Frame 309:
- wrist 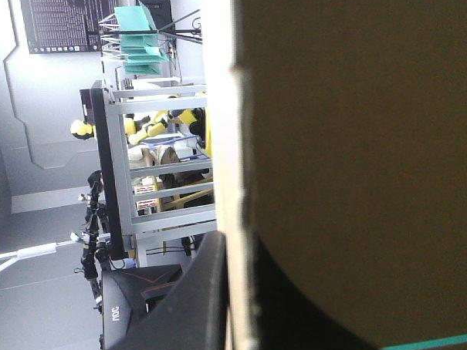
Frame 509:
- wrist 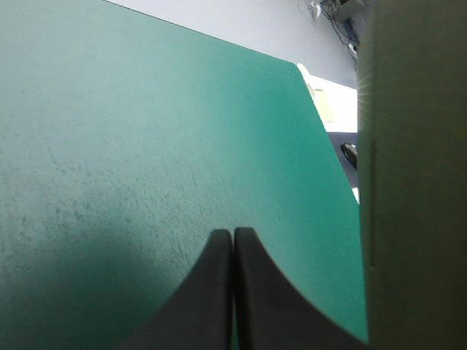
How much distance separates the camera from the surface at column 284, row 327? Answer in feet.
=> 0.2
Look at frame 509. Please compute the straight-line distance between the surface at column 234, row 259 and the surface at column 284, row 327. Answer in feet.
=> 0.1
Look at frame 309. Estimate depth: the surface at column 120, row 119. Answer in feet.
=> 5.6
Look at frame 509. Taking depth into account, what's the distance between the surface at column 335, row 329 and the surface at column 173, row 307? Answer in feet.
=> 0.1
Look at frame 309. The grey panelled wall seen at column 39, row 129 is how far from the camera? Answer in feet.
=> 16.7
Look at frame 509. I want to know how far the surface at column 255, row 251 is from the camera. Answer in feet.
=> 0.3
